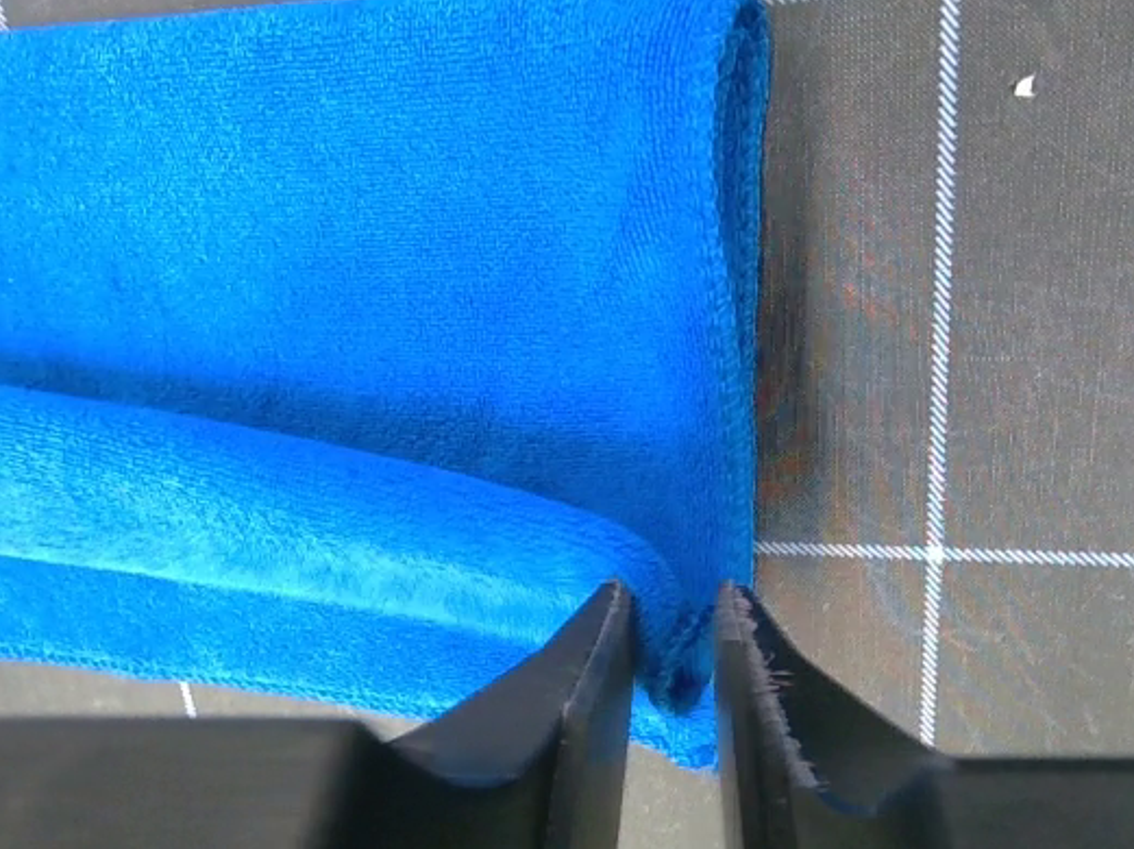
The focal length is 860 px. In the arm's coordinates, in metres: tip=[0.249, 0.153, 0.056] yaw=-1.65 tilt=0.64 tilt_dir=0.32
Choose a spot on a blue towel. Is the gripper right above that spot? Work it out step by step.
Blue towel: at (371, 286)
Where the gripper would land: (675, 605)
Offset right in the picture ≈ -0.075 m
Offset up in the picture ≈ 0.053 m
Picture right, in the arm's axes = (cos(yaw), sin(yaw)) = (cos(-1.65), sin(-1.65)) = (-0.079, -0.997)
Picture up, in the arm's axes = (-sin(yaw), cos(yaw)) = (0.997, -0.079)
Move = offset right × picture right + offset up × picture up = -0.075 × (-0.079, -0.997) + 0.053 × (0.997, -0.079) = (0.059, 0.071) m
New position = tip + move = (0.249, 0.153) + (0.059, 0.071) = (0.308, 0.224) m
Length of the move = √(0.059² + 0.071²) = 0.092 m
Lined up (within 0.02 m)? 0.092 ≥ 0.02, so no
